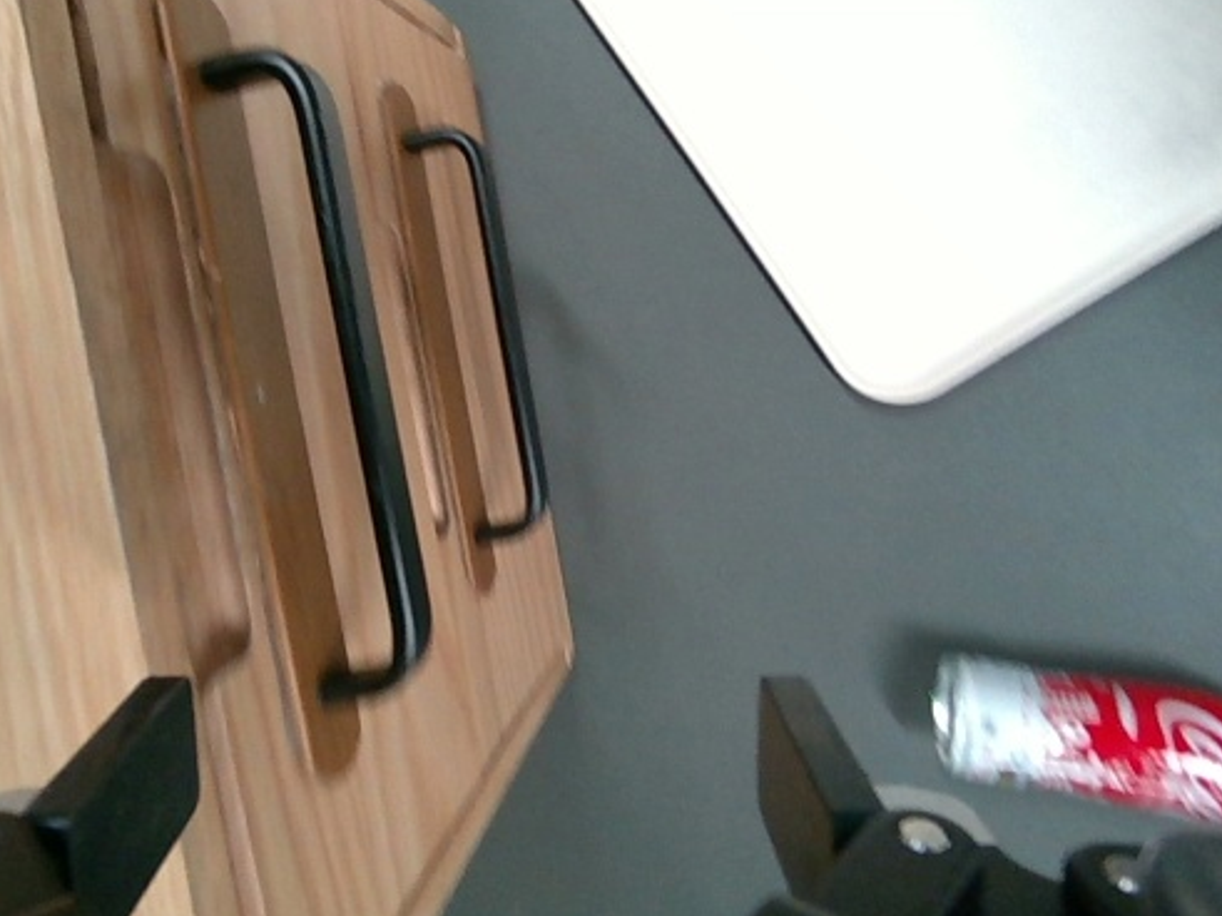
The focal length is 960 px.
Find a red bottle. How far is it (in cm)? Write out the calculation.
Pixel: (1138, 743)
Endpoints: (1114, 799), (1134, 681)
Size in pixels = √((1134 − 1114)² + (799 − 681)²) = 120 px
Real size ≈ 5.3 cm
Depth = focal length × real size ÷ size in pixels = 960 × 5.3 ÷ 120 = 42.4 cm
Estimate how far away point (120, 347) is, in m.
0.201
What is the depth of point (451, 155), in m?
0.434
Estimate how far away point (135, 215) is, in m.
0.213
